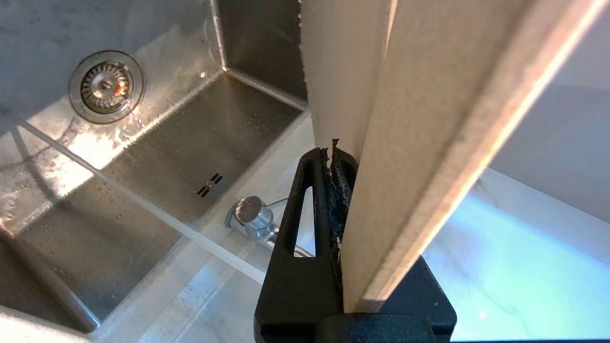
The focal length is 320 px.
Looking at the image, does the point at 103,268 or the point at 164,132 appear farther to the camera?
the point at 164,132

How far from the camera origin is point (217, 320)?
1.675ft

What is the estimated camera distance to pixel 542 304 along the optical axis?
0.547 meters

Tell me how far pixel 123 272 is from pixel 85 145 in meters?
0.204

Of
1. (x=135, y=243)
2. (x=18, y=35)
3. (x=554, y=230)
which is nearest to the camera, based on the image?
(x=18, y=35)

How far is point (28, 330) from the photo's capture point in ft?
0.967

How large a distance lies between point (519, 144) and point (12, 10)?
2.672 ft

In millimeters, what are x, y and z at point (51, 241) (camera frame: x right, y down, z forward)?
(-365, 101, 454)

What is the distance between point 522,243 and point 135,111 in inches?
29.38

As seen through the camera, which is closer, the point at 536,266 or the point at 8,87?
the point at 8,87

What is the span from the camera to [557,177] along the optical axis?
641mm

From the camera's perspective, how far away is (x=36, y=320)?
0.306 meters

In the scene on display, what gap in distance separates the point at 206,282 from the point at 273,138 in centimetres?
27.7

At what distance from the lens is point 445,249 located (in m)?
0.602

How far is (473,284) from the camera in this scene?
1.853 ft

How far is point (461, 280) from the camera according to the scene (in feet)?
1.862

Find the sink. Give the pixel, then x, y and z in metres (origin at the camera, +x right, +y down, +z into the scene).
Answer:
(146, 155), at (-0.274, -0.027, 0.550)

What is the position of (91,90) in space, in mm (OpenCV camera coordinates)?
(-309, -117, 458)
